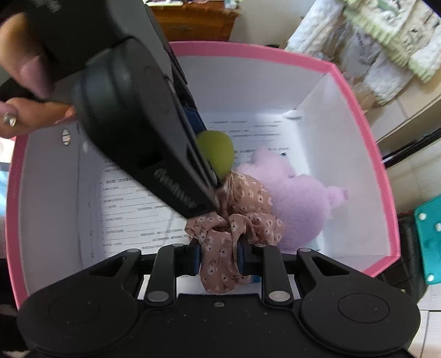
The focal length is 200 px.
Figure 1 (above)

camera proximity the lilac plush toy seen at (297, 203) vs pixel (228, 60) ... pixel (228, 60)
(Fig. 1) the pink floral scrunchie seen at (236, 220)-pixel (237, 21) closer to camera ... the pink floral scrunchie seen at (236, 220)
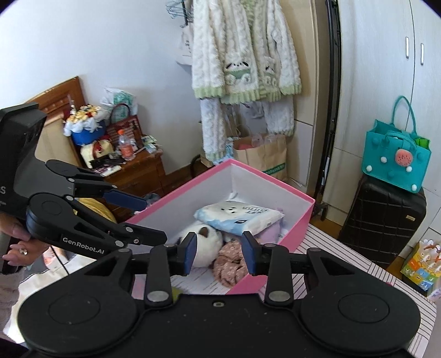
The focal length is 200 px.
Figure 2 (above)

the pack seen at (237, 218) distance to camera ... 350 millimeters
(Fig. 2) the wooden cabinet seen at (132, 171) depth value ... 1026 millimeters
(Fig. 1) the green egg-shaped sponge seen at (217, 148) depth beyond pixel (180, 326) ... 116 millimeters
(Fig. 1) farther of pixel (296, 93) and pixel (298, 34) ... pixel (298, 34)
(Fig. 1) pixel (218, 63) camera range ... 159 millimeters
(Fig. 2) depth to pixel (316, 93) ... 947 millimeters
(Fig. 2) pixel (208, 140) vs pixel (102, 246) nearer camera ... pixel (102, 246)
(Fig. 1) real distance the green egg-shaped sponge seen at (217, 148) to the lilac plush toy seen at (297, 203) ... 90 millimeters
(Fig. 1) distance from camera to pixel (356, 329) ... 34 millimeters
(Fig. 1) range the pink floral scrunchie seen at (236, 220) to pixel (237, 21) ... 1313 millimeters
